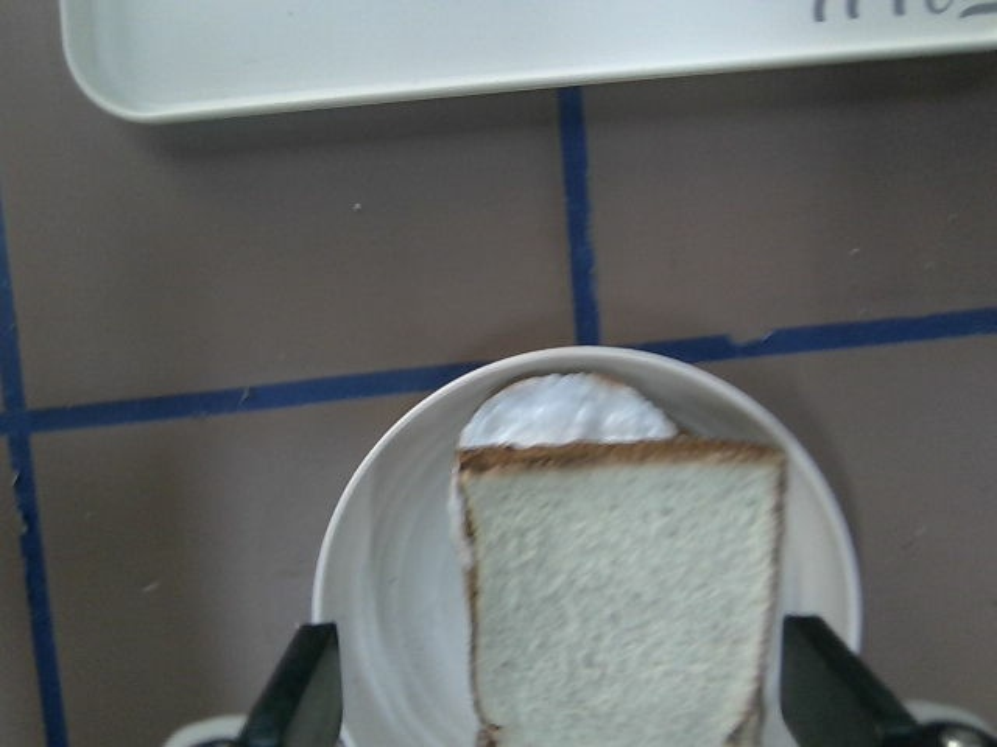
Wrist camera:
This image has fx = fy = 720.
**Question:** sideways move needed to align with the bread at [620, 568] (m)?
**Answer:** right by 0.027

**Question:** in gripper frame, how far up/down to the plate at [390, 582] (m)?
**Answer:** down by 0.036

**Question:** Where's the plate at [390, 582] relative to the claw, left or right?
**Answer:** left

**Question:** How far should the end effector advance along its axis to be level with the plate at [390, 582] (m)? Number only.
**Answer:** 0.123

